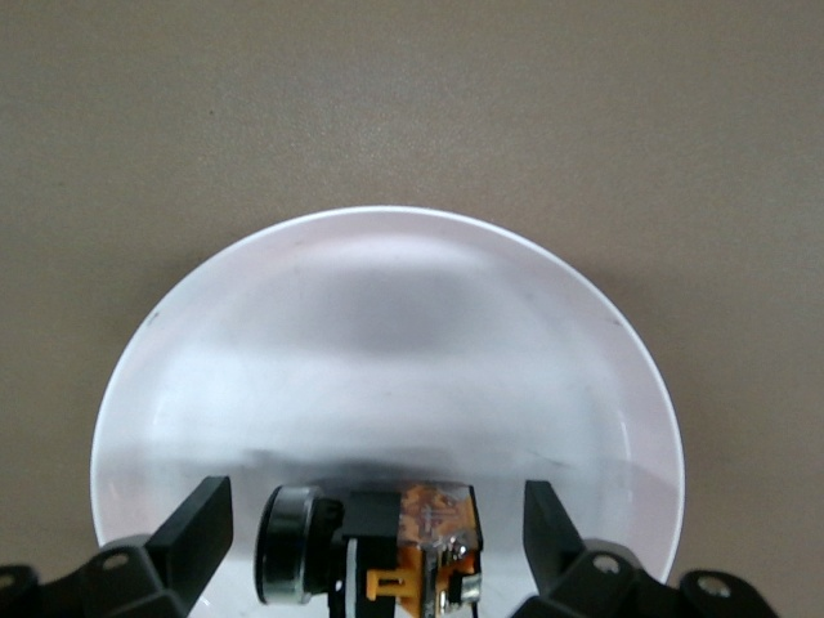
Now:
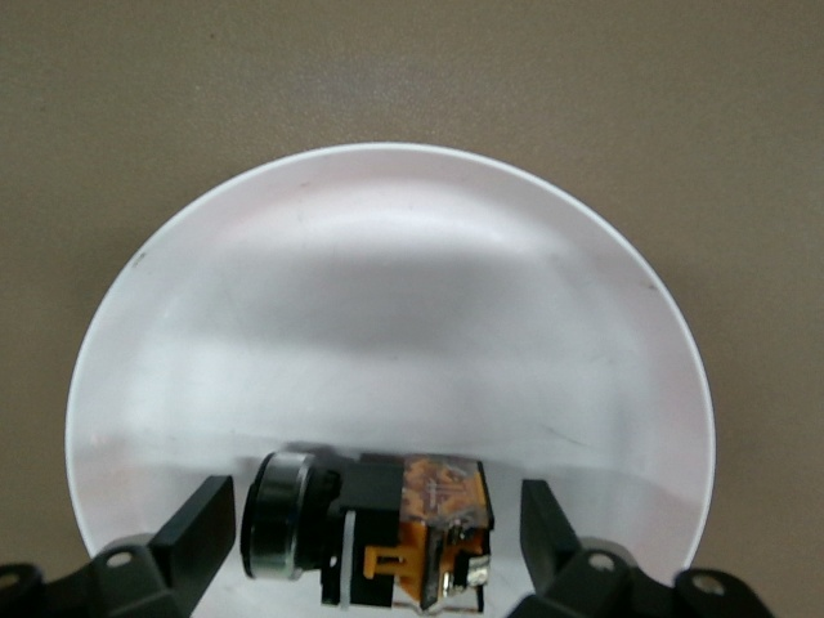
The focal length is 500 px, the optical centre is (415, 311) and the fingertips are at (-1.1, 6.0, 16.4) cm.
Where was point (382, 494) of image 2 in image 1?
[381, 521]
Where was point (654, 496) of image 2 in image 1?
[636, 503]
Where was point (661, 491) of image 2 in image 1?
[642, 493]
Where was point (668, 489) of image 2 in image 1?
[648, 492]
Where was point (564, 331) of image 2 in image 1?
[543, 362]
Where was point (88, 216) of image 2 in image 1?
[104, 277]
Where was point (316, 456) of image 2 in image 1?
[319, 487]
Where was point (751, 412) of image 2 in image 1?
[721, 429]
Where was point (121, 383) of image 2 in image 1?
[141, 414]
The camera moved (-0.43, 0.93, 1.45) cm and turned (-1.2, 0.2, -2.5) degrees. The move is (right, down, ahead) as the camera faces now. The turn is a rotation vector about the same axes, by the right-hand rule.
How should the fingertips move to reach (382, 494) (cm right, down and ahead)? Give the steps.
In image 1: (381, 521)
Lens distortion: small, but the parallax is too slight for a reliable depth
Depth by eye ~ 12.9 cm
Right of the camera = (x - centre x) * depth / focal length = (382 - 415) * 12.9 / 500 = -0.9 cm
Down from the camera = (y - centre y) * depth / focal length = (494 - 311) * 12.9 / 500 = 4.7 cm
Offset = (right, down, depth) - fingertips = (-0.9, 4.7, 12.9) - (-1.1, 6.0, 16.4) = (0.2, -1.3, -3.5) cm
Between the fingers? maybe
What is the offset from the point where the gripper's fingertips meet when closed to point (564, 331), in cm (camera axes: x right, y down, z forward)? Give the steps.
In image 1: (543, 362)
Lens distortion: small
Corrected for the turn = (543, 362) rotated by (1.2, -0.2, 2.5) degrees = (539, 357)
Disparity in y = 357 - 331 = 26 px
Pixels from centre = 357 - 311 = 46 px
Depth = (focal length * move down - pixels from centre * move ahead) / disparity = (500 * 0.93 - 46 * 1.45) / 26 = (465 - 66.7) / 26 = 398.3 / 26 = 15.3 cm
Right of the camera = (x - centre x) * depth / focal length = (564 - 415) * 15.3 / 500 = 4.6 cm
Down from the camera = (y - centre y) * depth / focal length = (331 - 311) * 15.3 / 500 = 0.6 cm
Offset = (right, down, depth) - fingertips = (4.6, 0.6, 15.3) - (-1.1, 6.0, 16.4) = (5.7, -5.4, -1.1) cm
Between the fingers? no
